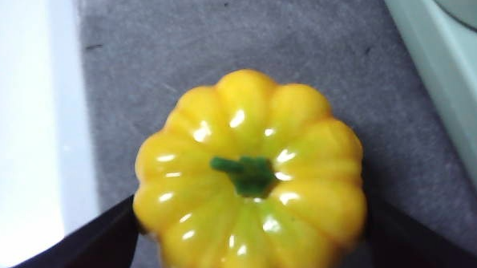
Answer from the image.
Prompt: sideways + vertical offset from gripper axis to the pumpkin
Report lengths in centimeters.
Response: left by 0.0 cm and up by 1.7 cm

